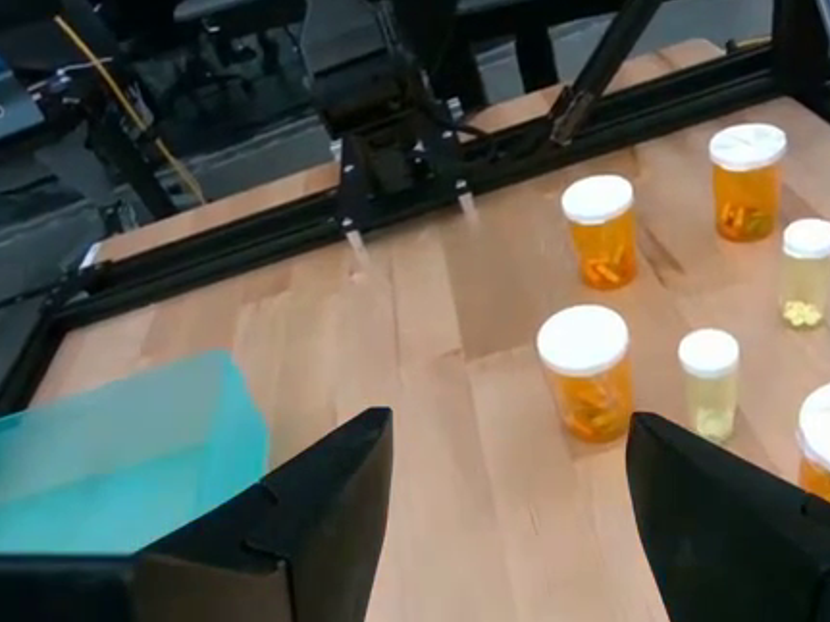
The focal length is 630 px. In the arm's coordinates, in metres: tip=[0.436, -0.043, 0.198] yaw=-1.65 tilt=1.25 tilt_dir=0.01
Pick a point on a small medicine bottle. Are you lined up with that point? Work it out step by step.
Small medicine bottle: at (586, 334)
Spot straight below the gripper: below the image
Error right in the image ≈ 0.021 m
Error up in the image ≈ 0.173 m
Image right, in the arm's axes = (cos(yaw), sin(yaw)) = (cos(-1.65), sin(-1.65)) = (-0.079, -0.997)
Image up, in the arm's axes = (-sin(yaw), cos(yaw)) = (0.997, -0.079)
Move = error right * image right + error up * image up = 0.021 * (-0.079, -0.997) + 0.173 * (0.997, -0.079) = (0.171, -0.035) m
Target = tip + move = (0.436, -0.043) + (0.171, -0.035) = (0.607, -0.078) m
Length of the move = sqrt(0.171^2 + (-0.035)^2) = 0.175 m
Lined up (within 0.02 m)? 0.175 >= 0.02, so no
